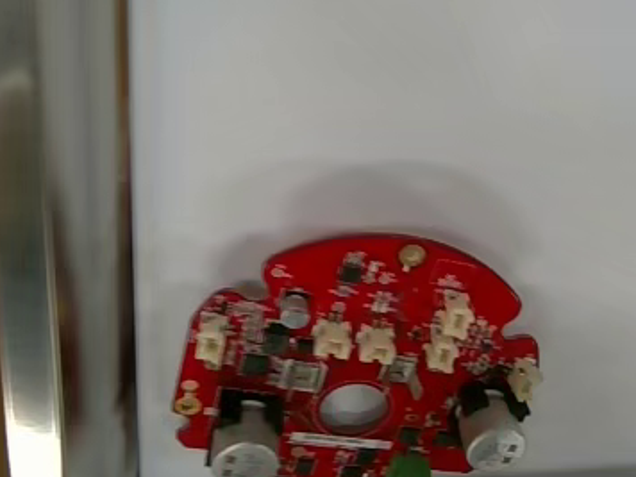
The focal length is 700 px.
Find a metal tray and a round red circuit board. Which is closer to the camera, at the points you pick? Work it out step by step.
Metal tray: at (43, 175), depth ~ 13.1 cm
Round red circuit board: at (358, 390), depth ~ 18.3 cm
Depths: 13.1 < 18.3
Closer: metal tray
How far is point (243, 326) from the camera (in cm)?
16.5
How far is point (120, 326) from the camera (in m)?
0.16
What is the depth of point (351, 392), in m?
0.18
